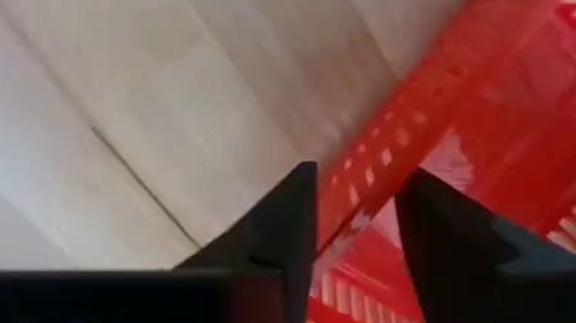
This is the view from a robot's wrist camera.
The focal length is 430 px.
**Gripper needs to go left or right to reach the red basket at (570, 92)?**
Looks like right.

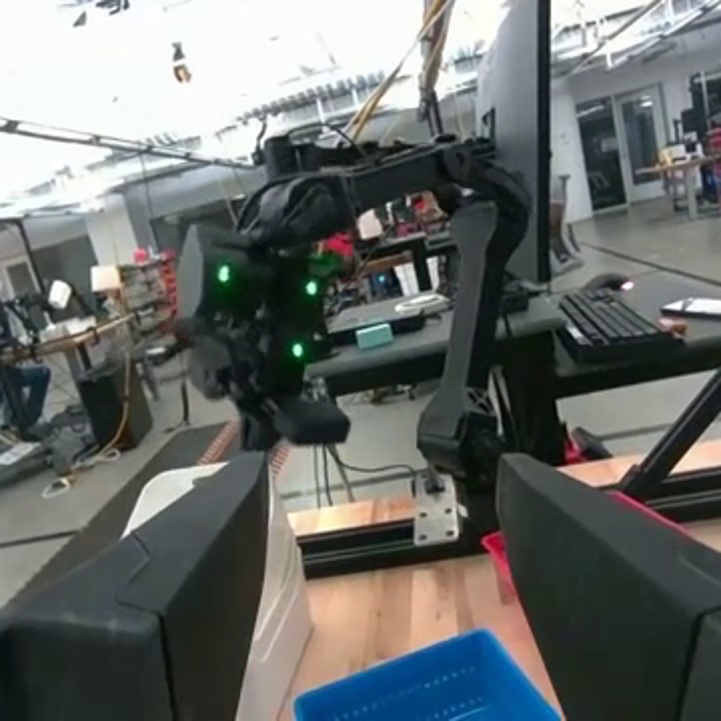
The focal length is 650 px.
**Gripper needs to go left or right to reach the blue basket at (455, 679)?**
Looks like right.

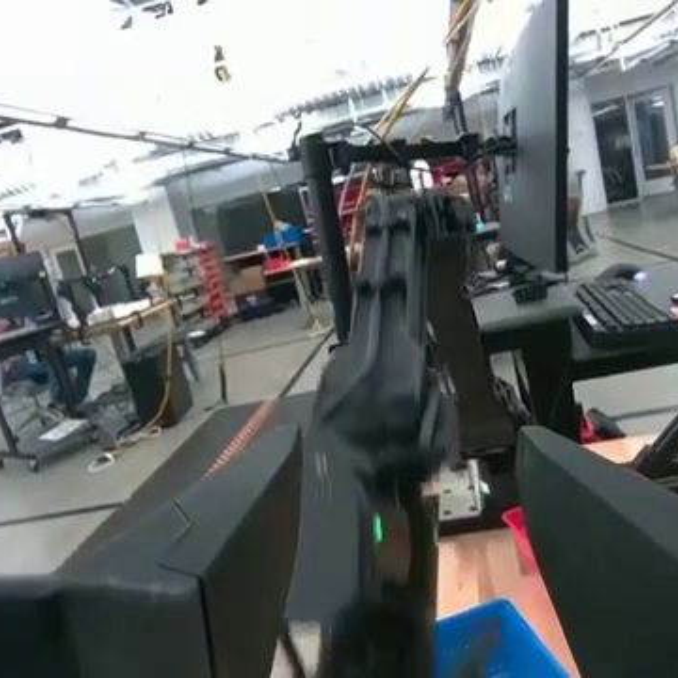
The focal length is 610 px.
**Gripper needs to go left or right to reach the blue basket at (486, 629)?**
Looks like right.

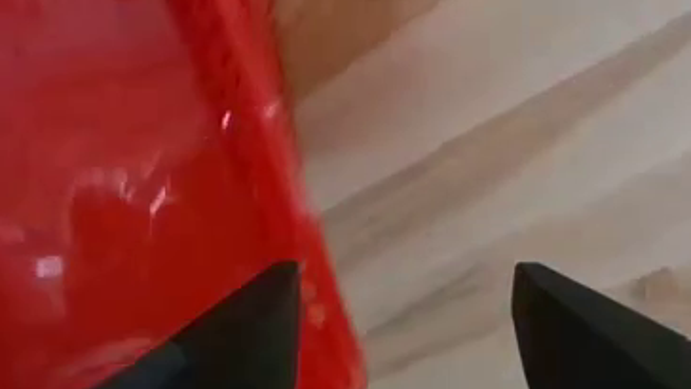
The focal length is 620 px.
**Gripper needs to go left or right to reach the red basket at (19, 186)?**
Looks like left.

